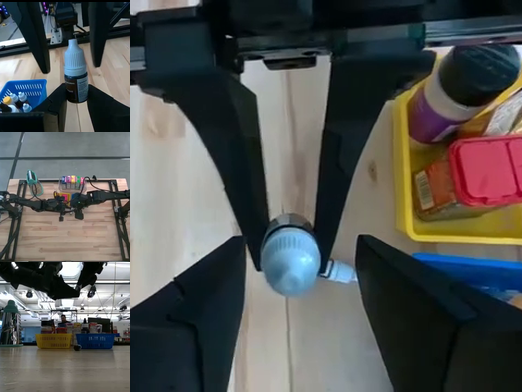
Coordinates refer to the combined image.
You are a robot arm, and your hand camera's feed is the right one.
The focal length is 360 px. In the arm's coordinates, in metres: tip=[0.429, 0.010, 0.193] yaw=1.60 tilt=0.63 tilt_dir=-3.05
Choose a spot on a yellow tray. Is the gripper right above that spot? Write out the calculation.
Yellow tray: pixel (480, 222)
Going straight down, the gripper lands at: (309, 255)
Offset right in the image ~ 0.159 m
Offset up in the image ~ 0.049 m
Image right, in the arm's axes = (cos(yaw), sin(yaw)) = (cos(1.60), sin(1.60)) = (-0.029, 1.000)
Image up, in the arm's axes = (-sin(yaw), cos(yaw)) = (-1.000, -0.029)
Move = offset right * image right + offset up * image up = 0.159 * (-0.029, 1.000) + 0.049 * (-1.000, -0.029) = (-0.054, 0.158) m
New position = tip + move = (0.429, 0.010) + (-0.054, 0.158) = (0.375, 0.168) m
Length of the move = sqrt((-0.054)**2 + 0.158**2) = 0.167 m
Lined up (within 0.02 m)? 0.167 >= 0.02, so no
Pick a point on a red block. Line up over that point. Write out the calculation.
Red block: pixel (496, 169)
Going straight down, the gripper lands at: (309, 255)
Offset right in the image ~ 0.133 m
Offset up in the image ~ 0.070 m
Image right, in the arm's axes = (cos(yaw), sin(yaw)) = (cos(1.60), sin(1.60)) = (-0.029, 1.000)
Image up, in the arm's axes = (-sin(yaw), cos(yaw)) = (-1.000, -0.029)
Move = offset right * image right + offset up * image up = 0.133 * (-0.029, 1.000) + 0.070 * (-1.000, -0.029) = (-0.074, 0.131) m
New position = tip + move = (0.429, 0.010) + (-0.074, 0.131) = (0.355, 0.141) m
Length of the move = sqrt((-0.074)**2 + 0.131**2) = 0.150 m
Already lined up (within 0.02 m)? 0.150 >= 0.02, so no
